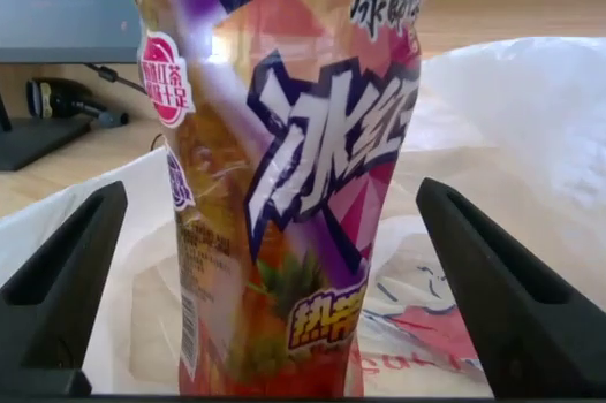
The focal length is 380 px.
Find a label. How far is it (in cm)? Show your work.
Location: (168, 88)
Endpoints: (156, 32), (175, 127)
Size in the image = √((175 - 156)² + (127 - 32)²) = 97 px
Real size ≈ 1.7 cm
Depth = focal length × real size / size in the image = 380 × 1.7 / 97 = 6.7 cm
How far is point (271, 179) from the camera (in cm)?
6.9
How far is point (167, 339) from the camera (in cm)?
16.9
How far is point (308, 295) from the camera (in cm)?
8.5
